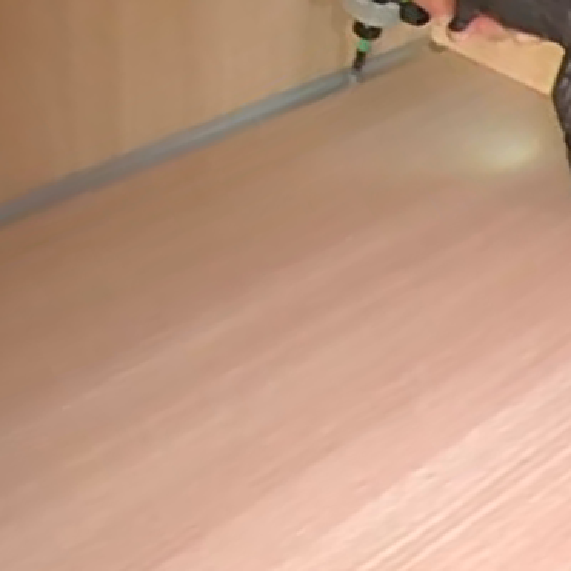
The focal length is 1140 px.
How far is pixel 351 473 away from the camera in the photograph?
478 mm

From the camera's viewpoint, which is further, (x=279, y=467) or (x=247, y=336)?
(x=247, y=336)

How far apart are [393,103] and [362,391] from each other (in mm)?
268

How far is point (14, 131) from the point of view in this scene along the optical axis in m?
0.61

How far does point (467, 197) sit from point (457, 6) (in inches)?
4.29

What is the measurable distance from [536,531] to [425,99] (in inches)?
13.93

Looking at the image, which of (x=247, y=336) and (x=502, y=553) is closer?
(x=502, y=553)

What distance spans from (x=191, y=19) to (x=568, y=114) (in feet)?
0.72

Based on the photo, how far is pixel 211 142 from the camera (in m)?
0.68

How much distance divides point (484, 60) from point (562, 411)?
33.5 cm

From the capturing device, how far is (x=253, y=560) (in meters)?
0.44

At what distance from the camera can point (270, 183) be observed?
24.78 inches

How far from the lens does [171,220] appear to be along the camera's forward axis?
23.80 inches

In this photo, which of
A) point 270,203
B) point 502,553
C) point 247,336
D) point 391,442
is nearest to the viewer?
point 502,553

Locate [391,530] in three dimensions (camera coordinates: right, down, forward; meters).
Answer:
(0.042, 0.097, 0.455)

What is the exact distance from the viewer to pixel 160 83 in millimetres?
659

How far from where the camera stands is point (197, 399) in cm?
51.2

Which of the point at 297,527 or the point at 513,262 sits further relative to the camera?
the point at 513,262

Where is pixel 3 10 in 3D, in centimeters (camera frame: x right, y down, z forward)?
(-13.6, -13.3, 55.7)

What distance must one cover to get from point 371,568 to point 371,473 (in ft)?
0.16

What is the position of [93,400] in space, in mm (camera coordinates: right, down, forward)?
(-83, 50, 508)

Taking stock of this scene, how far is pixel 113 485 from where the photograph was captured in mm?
471

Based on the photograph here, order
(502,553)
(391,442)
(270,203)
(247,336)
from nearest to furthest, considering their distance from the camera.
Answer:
(502,553) → (391,442) → (247,336) → (270,203)
